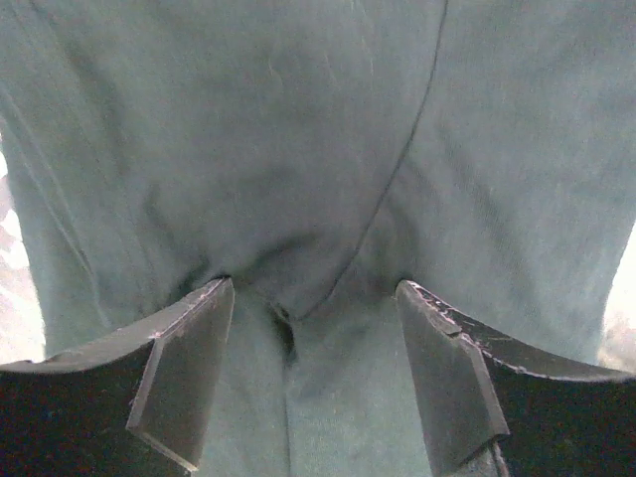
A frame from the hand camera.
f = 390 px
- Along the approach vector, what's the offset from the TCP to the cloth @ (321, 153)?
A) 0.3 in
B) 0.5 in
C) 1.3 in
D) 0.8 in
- C)
